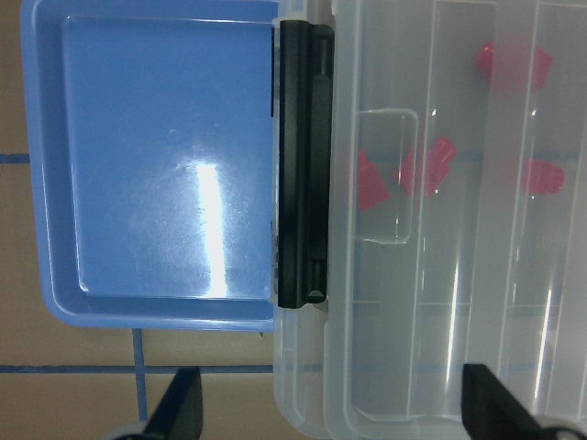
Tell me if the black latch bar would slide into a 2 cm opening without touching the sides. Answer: no
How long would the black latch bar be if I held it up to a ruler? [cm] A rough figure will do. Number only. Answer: 18
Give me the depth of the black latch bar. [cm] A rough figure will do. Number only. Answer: 27
